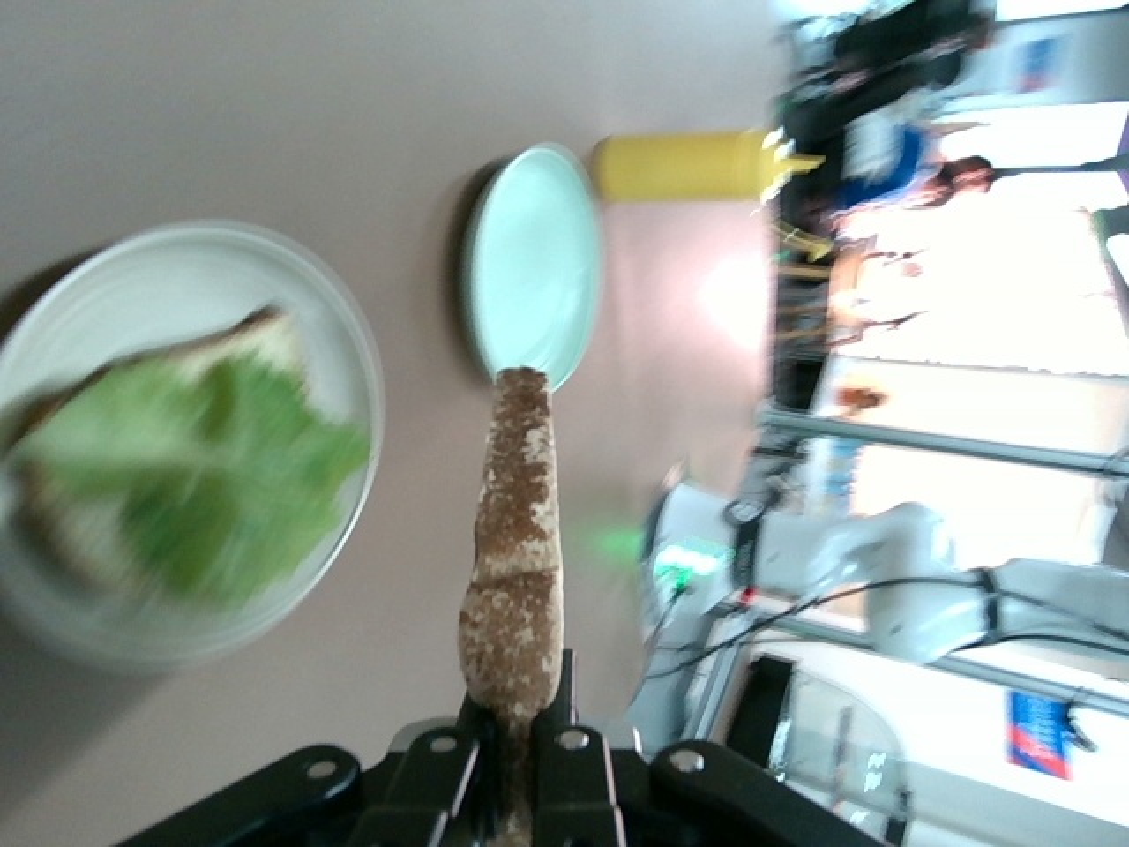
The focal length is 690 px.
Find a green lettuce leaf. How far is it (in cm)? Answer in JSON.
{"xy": [224, 468], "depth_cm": 32.9}
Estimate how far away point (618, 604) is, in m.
0.955
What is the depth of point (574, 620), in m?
0.816
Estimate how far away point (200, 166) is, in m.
0.324
